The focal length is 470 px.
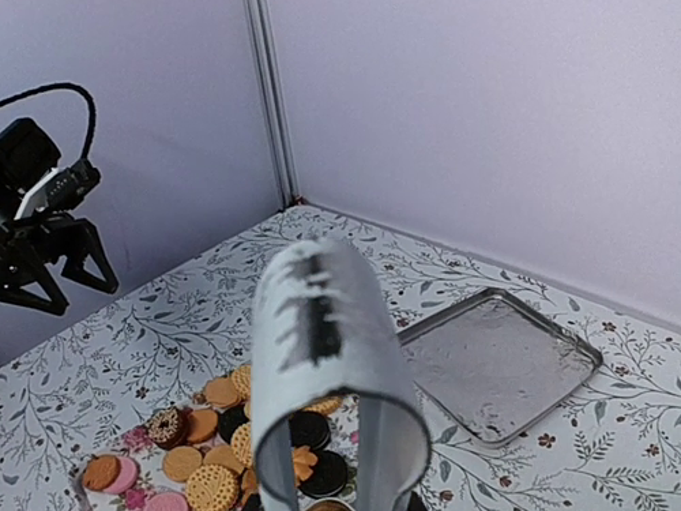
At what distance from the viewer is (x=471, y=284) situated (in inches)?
23.62

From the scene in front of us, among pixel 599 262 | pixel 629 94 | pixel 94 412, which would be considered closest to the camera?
pixel 629 94

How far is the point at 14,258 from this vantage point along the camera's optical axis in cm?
34.3

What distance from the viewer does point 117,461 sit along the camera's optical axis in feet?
1.284

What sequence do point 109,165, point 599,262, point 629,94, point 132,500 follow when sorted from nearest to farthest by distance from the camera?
point 132,500, point 629,94, point 599,262, point 109,165

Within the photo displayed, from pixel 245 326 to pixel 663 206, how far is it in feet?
1.753

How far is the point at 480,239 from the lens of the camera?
0.663m

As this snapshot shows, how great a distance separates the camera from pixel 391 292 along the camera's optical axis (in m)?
0.608

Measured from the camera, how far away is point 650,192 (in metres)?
0.451

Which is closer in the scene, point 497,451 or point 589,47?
point 497,451

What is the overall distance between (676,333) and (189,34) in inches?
33.36

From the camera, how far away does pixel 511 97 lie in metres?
0.534

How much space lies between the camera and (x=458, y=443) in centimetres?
39.0

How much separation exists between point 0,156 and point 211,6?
0.482 metres

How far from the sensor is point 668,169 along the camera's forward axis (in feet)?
1.392

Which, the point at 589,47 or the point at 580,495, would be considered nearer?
the point at 580,495

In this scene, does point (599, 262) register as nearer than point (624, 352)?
No

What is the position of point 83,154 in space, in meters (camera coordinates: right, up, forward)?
(-0.264, 0.107, 0.423)

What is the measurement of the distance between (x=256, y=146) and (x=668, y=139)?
70.1 cm

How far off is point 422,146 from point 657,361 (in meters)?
0.435

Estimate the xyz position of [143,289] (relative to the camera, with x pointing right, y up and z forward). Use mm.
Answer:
(-313, -53, 693)

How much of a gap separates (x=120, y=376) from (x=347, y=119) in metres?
0.527

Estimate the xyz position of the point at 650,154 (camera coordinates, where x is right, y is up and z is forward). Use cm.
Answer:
(34.8, 11.6, 43.4)
